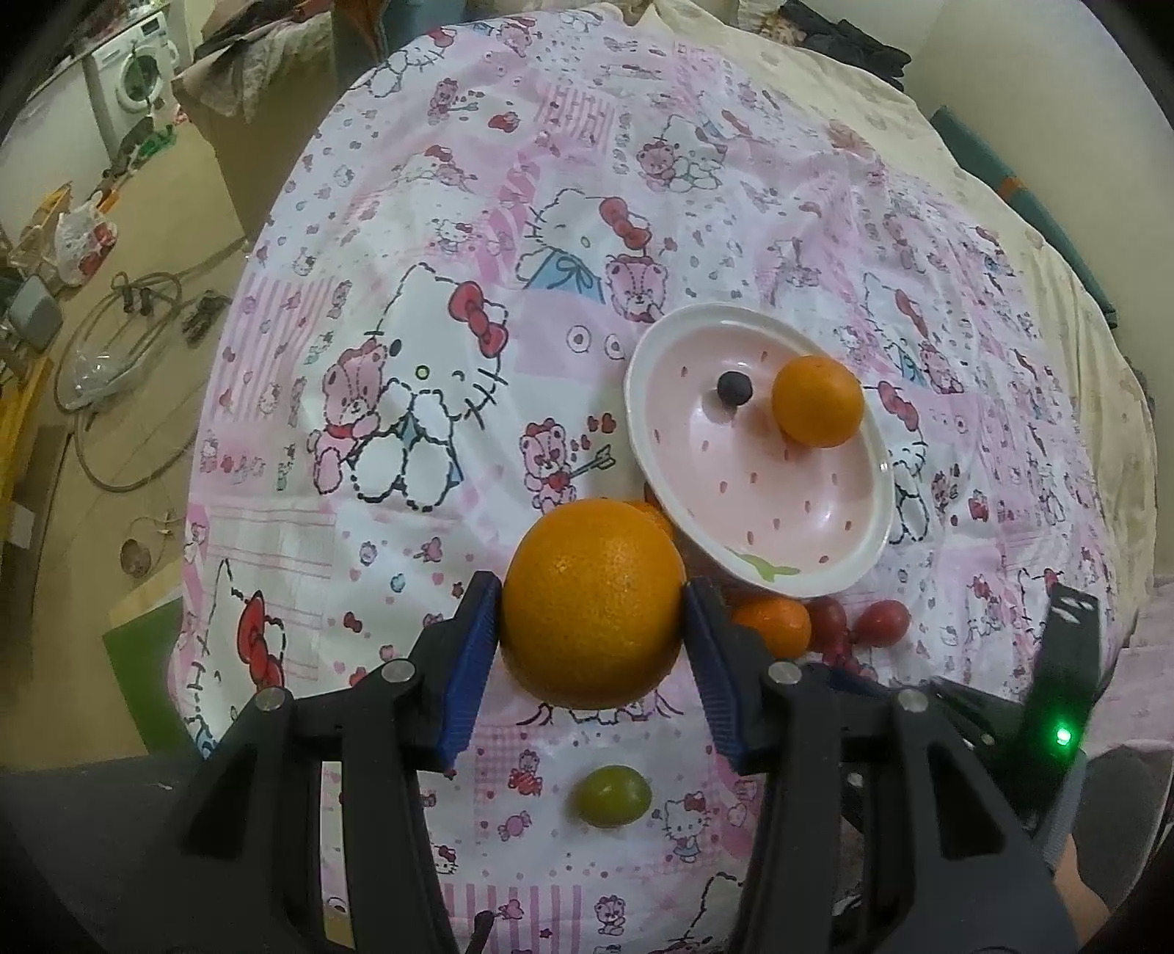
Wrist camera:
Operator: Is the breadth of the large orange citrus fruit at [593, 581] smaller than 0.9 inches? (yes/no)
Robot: No
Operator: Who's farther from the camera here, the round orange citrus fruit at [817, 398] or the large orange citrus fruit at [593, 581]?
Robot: The round orange citrus fruit
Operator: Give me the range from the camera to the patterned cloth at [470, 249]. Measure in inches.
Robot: Around 9.7 inches
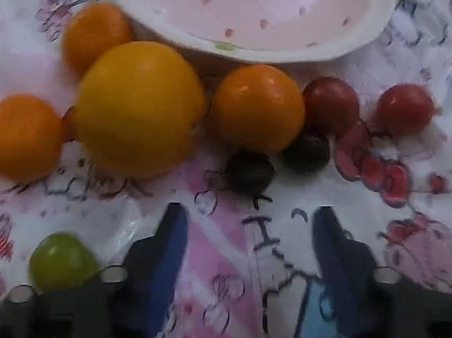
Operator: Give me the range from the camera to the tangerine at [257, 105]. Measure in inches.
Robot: Around 5.6 inches
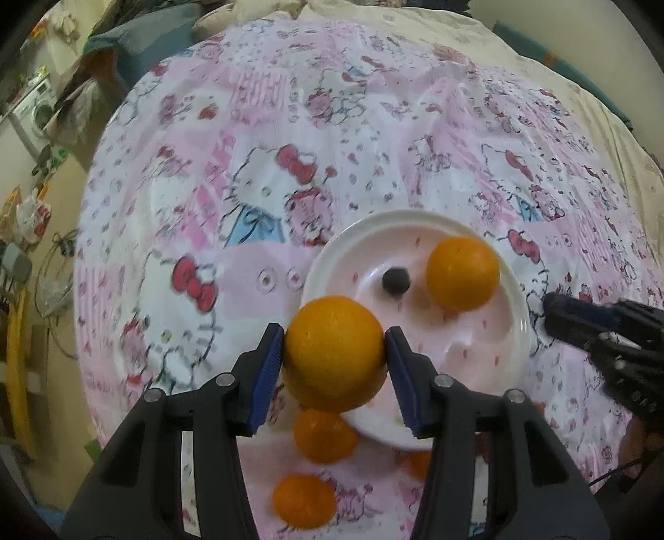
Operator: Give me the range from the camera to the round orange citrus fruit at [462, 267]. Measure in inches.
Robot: Around 6.8 inches
